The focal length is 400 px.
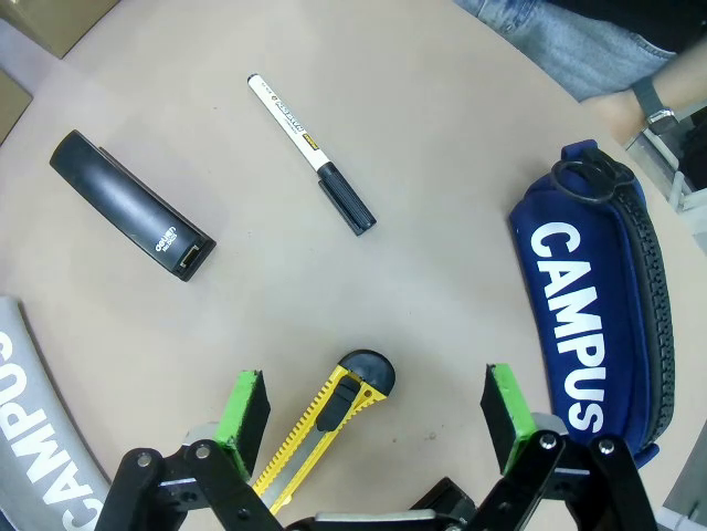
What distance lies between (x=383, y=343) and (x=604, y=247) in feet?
0.50

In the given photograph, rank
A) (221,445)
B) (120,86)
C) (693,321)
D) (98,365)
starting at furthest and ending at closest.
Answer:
1. (693,321)
2. (120,86)
3. (98,365)
4. (221,445)

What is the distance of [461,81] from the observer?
0.920ft

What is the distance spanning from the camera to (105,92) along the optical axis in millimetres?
245

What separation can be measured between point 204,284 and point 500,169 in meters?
0.22

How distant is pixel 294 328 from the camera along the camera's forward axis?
0.24 metres

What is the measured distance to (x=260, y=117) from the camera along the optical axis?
0.26 m

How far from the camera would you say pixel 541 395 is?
26.0 centimetres

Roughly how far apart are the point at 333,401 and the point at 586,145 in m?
0.23

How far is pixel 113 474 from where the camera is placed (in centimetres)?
21.6

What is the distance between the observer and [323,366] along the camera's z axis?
0.800ft

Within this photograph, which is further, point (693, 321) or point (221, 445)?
point (693, 321)

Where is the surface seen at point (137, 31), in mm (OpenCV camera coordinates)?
(-181, -201, 253)

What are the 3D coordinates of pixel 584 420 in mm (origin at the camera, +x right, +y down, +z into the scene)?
(165, 106, 238)

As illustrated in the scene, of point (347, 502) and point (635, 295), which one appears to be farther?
point (347, 502)

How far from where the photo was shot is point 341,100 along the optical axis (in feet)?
0.87

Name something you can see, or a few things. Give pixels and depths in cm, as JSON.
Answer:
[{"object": "yellow knife", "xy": [315, 431], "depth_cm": 23.5}, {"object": "black stapler", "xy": [132, 205], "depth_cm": 20.2}, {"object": "marker", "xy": [308, 149], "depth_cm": 25.4}]

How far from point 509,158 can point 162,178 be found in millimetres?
251
